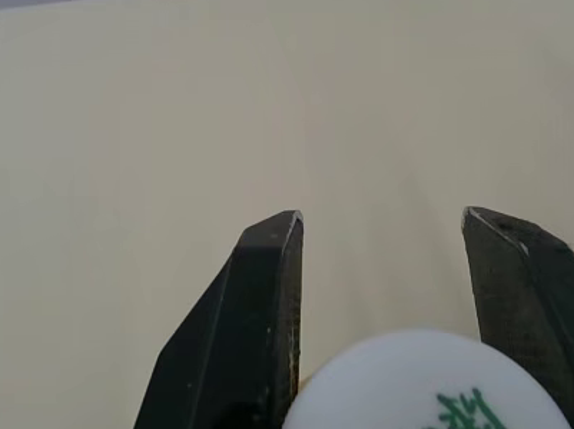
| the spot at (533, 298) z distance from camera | 0.070m. |
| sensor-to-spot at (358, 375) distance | 0.065m. |
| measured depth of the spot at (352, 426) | 0.062m. |
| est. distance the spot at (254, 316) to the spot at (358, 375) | 0.014m. |
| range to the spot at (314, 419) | 0.063m. |
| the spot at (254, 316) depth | 0.070m. |
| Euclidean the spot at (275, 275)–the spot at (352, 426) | 0.022m. |
